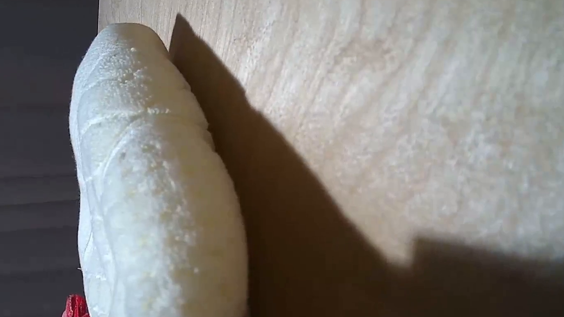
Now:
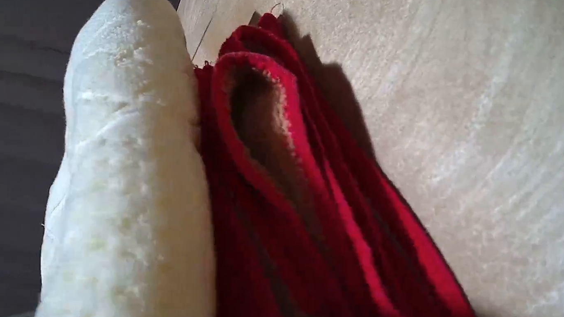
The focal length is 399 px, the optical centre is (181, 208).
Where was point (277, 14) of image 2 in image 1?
hidden
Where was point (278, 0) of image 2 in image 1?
hidden
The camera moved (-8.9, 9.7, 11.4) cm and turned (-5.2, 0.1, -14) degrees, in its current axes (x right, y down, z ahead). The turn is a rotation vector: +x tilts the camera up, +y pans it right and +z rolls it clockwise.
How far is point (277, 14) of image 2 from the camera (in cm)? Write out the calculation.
Match in image 1: hidden, so can't triangulate
Depth ≈ 19.6 cm
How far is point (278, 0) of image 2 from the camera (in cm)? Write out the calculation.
Match in image 1: hidden, so can't triangulate
Depth ≈ 19.6 cm
